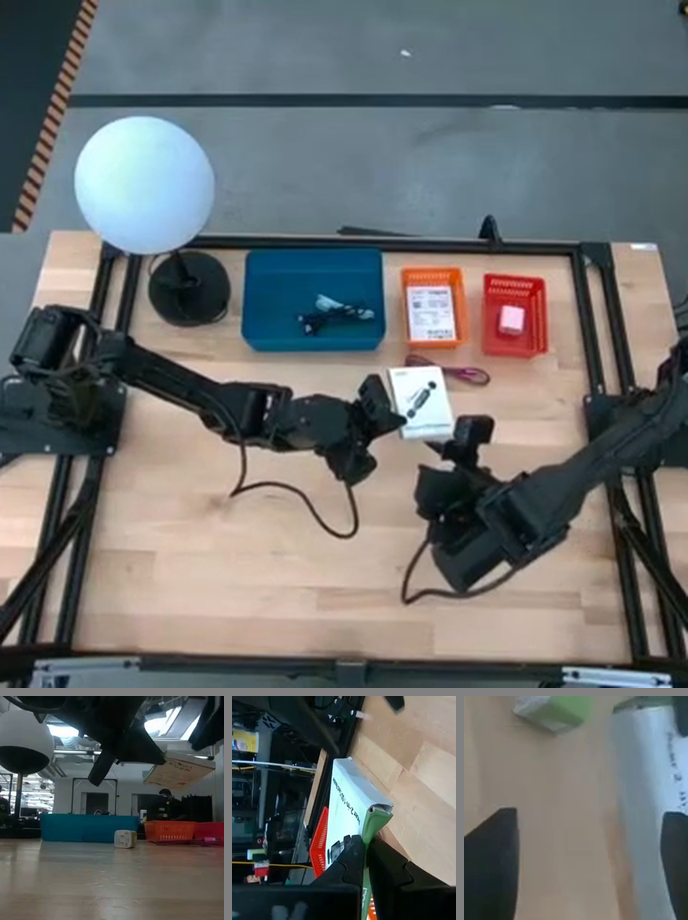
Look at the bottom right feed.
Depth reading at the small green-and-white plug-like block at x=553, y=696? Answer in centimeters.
27.3 cm
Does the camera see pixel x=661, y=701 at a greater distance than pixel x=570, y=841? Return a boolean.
false
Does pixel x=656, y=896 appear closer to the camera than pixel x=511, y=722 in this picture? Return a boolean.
true
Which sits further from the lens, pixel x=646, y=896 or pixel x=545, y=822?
pixel x=545, y=822
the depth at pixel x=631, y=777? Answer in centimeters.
13.0 cm
